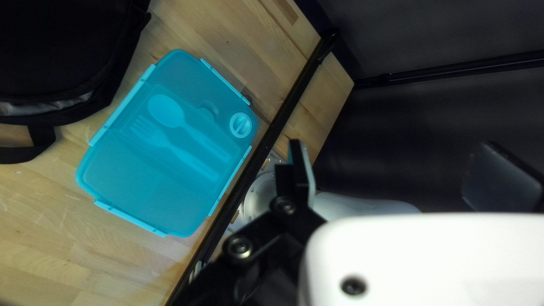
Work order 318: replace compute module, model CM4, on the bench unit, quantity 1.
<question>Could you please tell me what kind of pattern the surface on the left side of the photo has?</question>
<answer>Light wood grain</answer>
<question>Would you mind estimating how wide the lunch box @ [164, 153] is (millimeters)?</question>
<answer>242</answer>
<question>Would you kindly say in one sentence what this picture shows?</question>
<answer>A blue lunch box with a fork and spoon visible in its lid lies on a wooden surface, next to a black bar and part of a gripper.</answer>
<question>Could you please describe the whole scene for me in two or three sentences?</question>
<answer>A bright blue lidded container rests on a pale wooden surface, with a black fabric item at the upper left. A black bar runs diagonally through the view, with dark panels beyond it on the right. Black and white parts of a gripper fill the lower right.</answer>
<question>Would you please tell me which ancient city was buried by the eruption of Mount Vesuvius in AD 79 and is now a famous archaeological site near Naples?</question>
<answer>The city was Pompeii.</answer>
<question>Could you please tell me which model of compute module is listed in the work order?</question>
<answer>CM4</answer>
